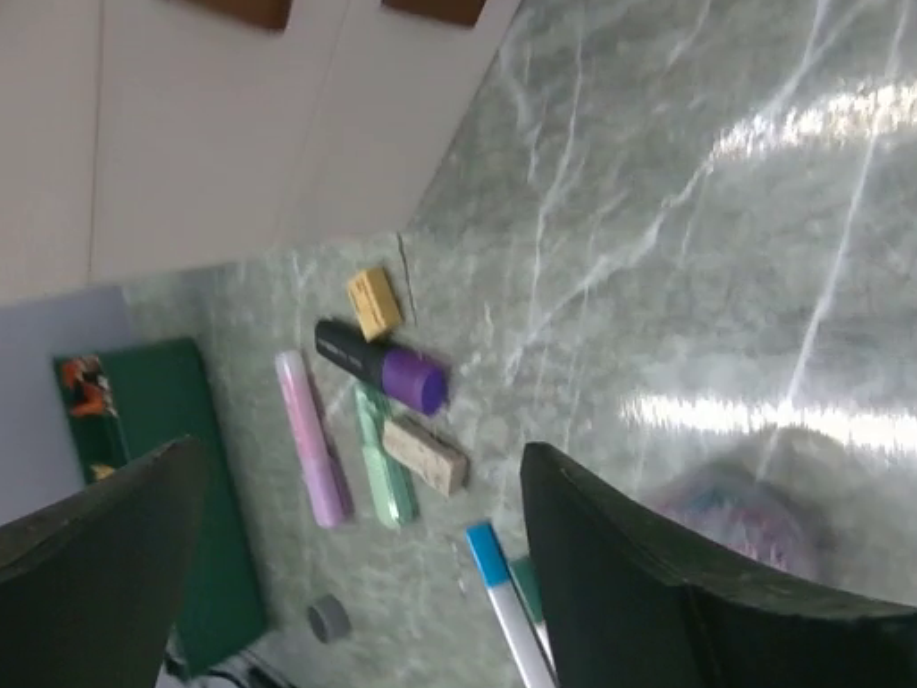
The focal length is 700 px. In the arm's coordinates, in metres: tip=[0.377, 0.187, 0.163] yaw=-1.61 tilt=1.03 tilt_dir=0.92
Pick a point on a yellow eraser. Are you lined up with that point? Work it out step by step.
Yellow eraser: at (372, 295)
Going straight down, the gripper lands at: (725, 332)
Gap right in the picture ≈ -0.176 m
Gap up in the picture ≈ -0.023 m, after correcting for the viewing angle (in raw pixels, the point is above the landing spot)
Picture right, in the arm's axes = (cos(yaw), sin(yaw)) = (cos(-1.61), sin(-1.61)) = (-0.039, -0.999)
Picture up, in the arm's axes = (-sin(yaw), cos(yaw)) = (0.999, -0.039)
Move = gap right · picture right + gap up · picture up = -0.176 · (-0.039, -0.999) + (-0.023) · (0.999, -0.039) = (-0.016, 0.177) m
New position = tip + move = (0.377, 0.187) + (-0.016, 0.177) = (0.361, 0.364) m
Length of the move = √((-0.016)² + 0.177²) = 0.178 m
Lined up (within 0.02 m)? 0.178 ≥ 0.02, so no
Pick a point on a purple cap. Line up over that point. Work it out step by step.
Purple cap: at (412, 379)
Going straight down, the gripper lands at: (725, 332)
Gap right in the picture ≈ -0.141 m
Gap up in the picture ≈ -0.057 m
Picture right, in the arm's axes = (cos(yaw), sin(yaw)) = (cos(-1.61), sin(-1.61)) = (-0.039, -0.999)
Picture up, in the arm's axes = (-sin(yaw), cos(yaw)) = (0.999, -0.039)
Move = gap right · picture right + gap up · picture up = -0.141 · (-0.039, -0.999) + (-0.057) · (0.999, -0.039) = (-0.051, 0.143) m
New position = tip + move = (0.377, 0.187) + (-0.051, 0.143) = (0.326, 0.330) m
Length of the move = √((-0.051)² + 0.143²) = 0.152 m
Lined up before moving (within 0.02 m)? 0.152 ≥ 0.02, so no
